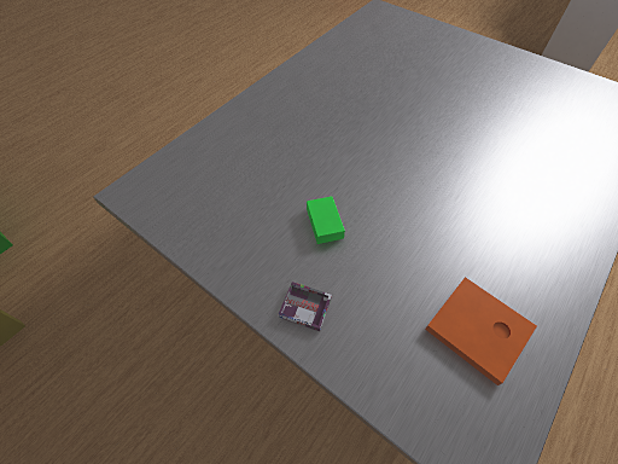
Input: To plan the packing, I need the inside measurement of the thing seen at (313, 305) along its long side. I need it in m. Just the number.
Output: 0.072
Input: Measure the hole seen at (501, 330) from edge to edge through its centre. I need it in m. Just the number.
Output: 0.030
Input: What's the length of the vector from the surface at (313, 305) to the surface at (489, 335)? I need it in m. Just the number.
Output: 0.318
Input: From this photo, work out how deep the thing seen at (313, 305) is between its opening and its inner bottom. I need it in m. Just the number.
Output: 0.011
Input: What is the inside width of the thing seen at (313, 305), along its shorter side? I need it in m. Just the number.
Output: 0.062
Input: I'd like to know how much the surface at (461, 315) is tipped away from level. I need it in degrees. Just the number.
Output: 0
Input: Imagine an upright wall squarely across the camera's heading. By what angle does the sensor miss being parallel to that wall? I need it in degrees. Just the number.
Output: 56
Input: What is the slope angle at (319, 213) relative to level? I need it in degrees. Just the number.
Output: 0
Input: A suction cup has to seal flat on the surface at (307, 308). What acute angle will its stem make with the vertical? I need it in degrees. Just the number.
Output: 0
